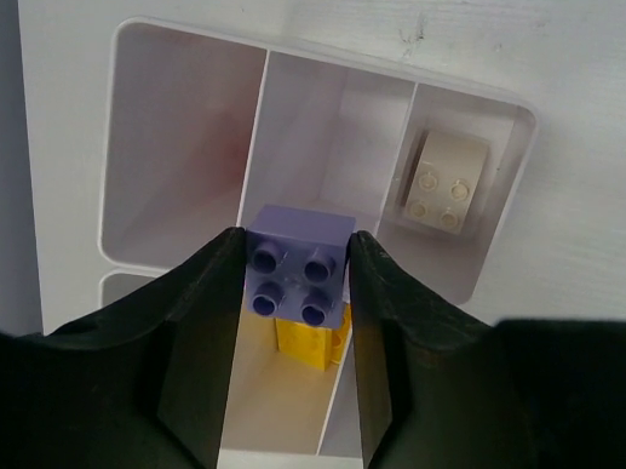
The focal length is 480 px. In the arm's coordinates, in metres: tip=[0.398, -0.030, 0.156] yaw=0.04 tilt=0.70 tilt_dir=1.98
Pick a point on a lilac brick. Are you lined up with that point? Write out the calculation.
Lilac brick: pixel (296, 273)
Where the gripper would land if lowered straight down: (295, 239)
Error right in the image ≈ 0.003 m
Error up in the image ≈ -0.008 m
Image right, in the arm's axes = (cos(yaw), sin(yaw)) = (cos(0.04), sin(0.04)) = (0.999, 0.040)
Image up, in the arm's axes = (-sin(yaw), cos(yaw)) = (-0.040, 0.999)
Move = error right * image right + error up * image up = 0.003 * (0.999, 0.040) + (-0.008) * (-0.040, 0.999) = (0.003, -0.008) m
Goal = tip + move = (0.398, -0.030) + (0.003, -0.008) = (0.401, -0.038) m
Distance to move = sqrt(0.003^2 + (-0.008)^2) = 0.009 m
Lined up (within 0.02 m)? 0.009 < 0.02, so yes
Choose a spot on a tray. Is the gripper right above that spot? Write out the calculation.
Tray: pixel (125, 130)
Where the gripper would land if lowered straight down: (295, 239)
Error right in the image ≈ -0.071 m
Error up in the image ≈ 0.030 m
Image right, in the arm's axes = (cos(yaw), sin(yaw)) = (cos(0.04), sin(0.04)) = (0.999, 0.040)
Image up, in the arm's axes = (-sin(yaw), cos(yaw)) = (-0.040, 0.999)
Move = error right * image right + error up * image up = -0.071 * (0.999, 0.040) + 0.030 * (-0.040, 0.999) = (-0.072, 0.027) m
Goal = tip + move = (0.398, -0.030) + (-0.072, 0.027) = (0.326, -0.003) m
Distance to move = sqrt((-0.072)^2 + 0.027^2) = 0.077 m
Lined up (within 0.02 m)? 0.077 >= 0.02, so no
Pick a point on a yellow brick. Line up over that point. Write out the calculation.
Yellow brick: pixel (309, 339)
Where the gripper would land if lowered straight down: (295, 239)
Error right in the image ≈ -0.028 m, after correcting for the viewing angle (in raw pixels, the point is right of the landing spot)
Error up in the image ≈ -0.102 m
Image right, in the arm's axes = (cos(yaw), sin(yaw)) = (cos(0.04), sin(0.04)) = (0.999, 0.040)
Image up, in the arm's axes = (-sin(yaw), cos(yaw)) = (-0.040, 0.999)
Move = error right * image right + error up * image up = -0.028 * (0.999, 0.040) + (-0.102) * (-0.040, 0.999) = (-0.024, -0.103) m
Goal = tip + move = (0.398, -0.030) + (-0.024, -0.103) = (0.374, -0.133) m
Distance to move = sqrt((-0.024)^2 + (-0.103)^2) = 0.106 m
Lined up already (within 0.02 m)? 0.106 >= 0.02, so no
